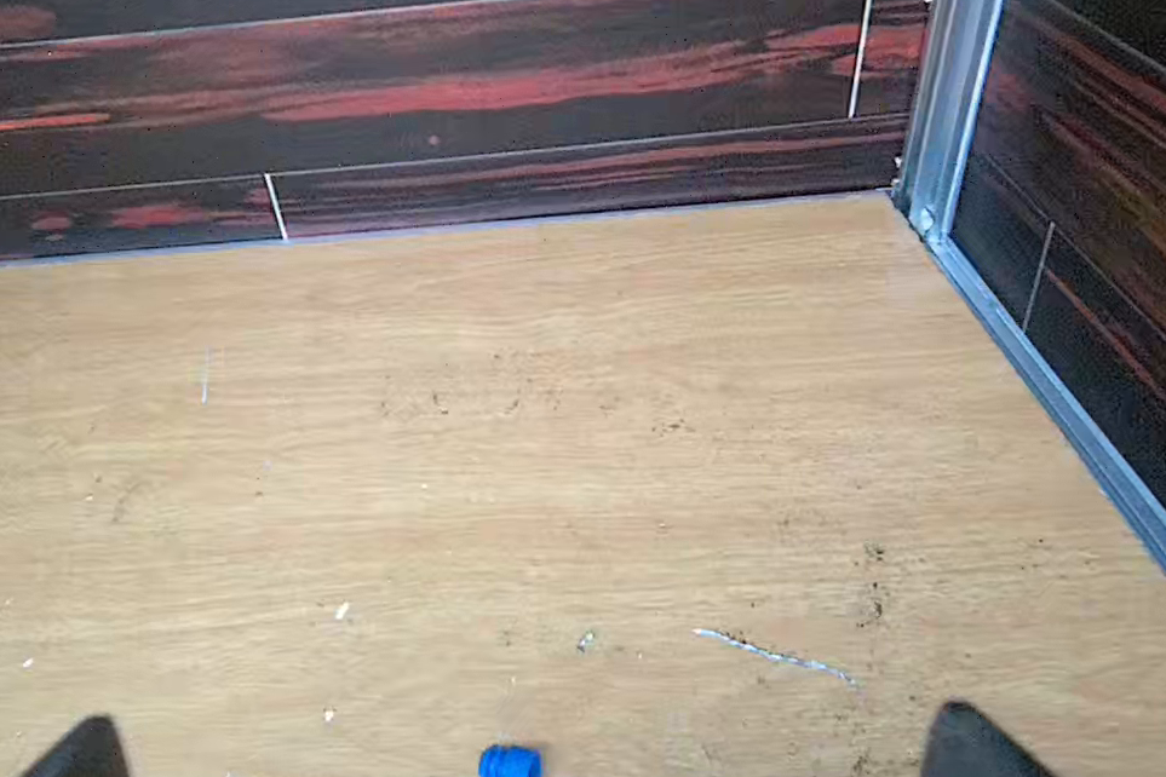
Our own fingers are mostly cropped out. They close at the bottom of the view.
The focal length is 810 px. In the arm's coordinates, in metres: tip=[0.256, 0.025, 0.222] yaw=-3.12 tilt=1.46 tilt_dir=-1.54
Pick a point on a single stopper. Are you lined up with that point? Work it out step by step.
Single stopper: pixel (509, 775)
Spot straight below the gripper: below the picture
Error right in the picture ≈ -0.017 m
Error up in the picture ≈ 0.105 m
Picture right, in the arm's axes = (cos(yaw), sin(yaw)) = (cos(-3.12), sin(-3.12)) = (-1.000, -0.022)
Picture up, in the arm's axes = (-sin(yaw), cos(yaw)) = (0.022, -1.000)
Move = error right * picture right + error up * picture up = -0.017 * (-1.000, -0.022) + 0.105 * (0.022, -1.000) = (0.019, -0.105) m
Goal = tip + move = (0.256, 0.025) + (0.019, -0.105) = (0.275, -0.080) m
Length of the move = sqrt(0.019^2 + (-0.105)^2) = 0.107 m
Lined up (within 0.02 m)? 0.107 >= 0.02, so no
